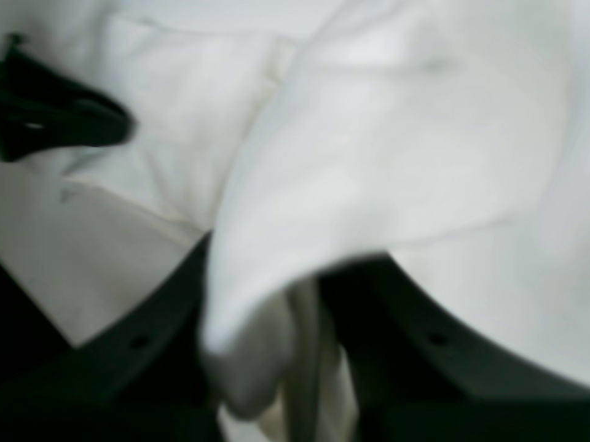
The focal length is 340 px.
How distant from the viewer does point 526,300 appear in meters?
0.18

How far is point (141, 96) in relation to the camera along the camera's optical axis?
0.952 ft

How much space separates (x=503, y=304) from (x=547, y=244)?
0.04 metres

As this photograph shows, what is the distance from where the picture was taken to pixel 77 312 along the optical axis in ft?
0.89

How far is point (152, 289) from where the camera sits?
25.3cm

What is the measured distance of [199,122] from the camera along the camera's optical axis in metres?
0.27

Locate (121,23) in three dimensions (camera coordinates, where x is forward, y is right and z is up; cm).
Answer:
(31.4, -16.4, 18.7)

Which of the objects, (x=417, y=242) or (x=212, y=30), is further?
(x=212, y=30)

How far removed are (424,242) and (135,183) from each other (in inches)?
8.92

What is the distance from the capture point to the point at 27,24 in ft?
1.16

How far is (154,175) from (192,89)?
0.08 meters

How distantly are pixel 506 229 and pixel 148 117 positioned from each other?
0.28m

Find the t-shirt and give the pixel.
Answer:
(386,141)

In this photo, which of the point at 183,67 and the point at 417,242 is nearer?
the point at 417,242

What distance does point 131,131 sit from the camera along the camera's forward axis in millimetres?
286

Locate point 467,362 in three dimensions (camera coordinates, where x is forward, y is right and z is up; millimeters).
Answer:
(54, 27, -23)

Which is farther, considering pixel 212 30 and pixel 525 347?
pixel 212 30

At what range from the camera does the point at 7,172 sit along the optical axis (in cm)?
32.8
